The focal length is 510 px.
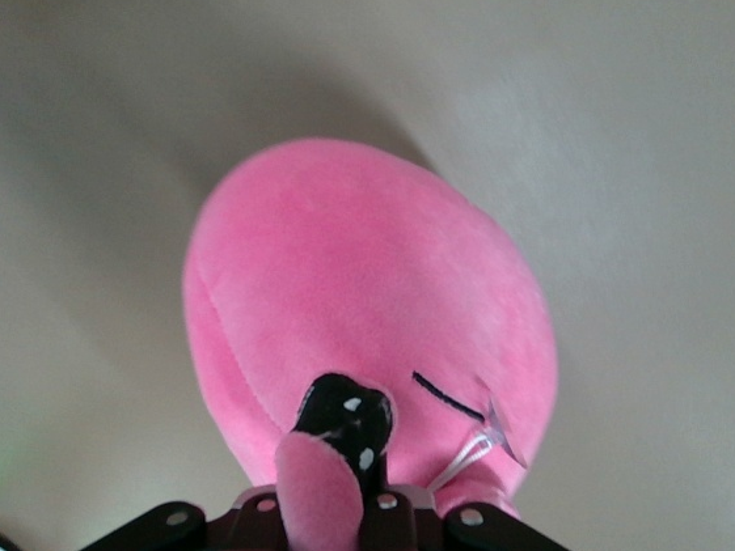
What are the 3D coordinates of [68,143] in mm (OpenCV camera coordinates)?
(-219, -97, 373)

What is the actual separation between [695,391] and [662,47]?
0.254 metres

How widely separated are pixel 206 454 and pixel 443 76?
1.217ft

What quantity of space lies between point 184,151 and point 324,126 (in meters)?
0.104

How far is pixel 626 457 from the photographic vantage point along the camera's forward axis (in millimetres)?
410

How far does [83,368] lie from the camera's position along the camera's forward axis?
0.437 metres

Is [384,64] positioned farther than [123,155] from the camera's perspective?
No

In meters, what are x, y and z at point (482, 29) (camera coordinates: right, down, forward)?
(0.073, -0.157, 0.320)

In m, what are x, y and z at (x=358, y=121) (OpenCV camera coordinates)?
(-0.006, -0.105, 0.346)

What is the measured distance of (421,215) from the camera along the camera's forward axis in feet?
1.013

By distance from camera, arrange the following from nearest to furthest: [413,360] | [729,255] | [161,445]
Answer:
[413,360]
[729,255]
[161,445]

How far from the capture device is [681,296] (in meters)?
0.361

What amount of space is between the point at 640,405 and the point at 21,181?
509 millimetres

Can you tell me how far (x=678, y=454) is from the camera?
40.4cm

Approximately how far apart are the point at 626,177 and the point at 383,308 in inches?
7.98

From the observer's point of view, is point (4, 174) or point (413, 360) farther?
point (4, 174)

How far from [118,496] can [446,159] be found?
0.433 meters

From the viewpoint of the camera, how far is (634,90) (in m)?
0.321

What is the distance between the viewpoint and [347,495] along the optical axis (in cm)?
11.1

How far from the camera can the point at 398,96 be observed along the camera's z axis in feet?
1.110

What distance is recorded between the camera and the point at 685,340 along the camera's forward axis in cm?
37.2

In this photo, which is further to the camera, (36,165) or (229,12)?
(36,165)

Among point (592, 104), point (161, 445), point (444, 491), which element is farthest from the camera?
point (161, 445)
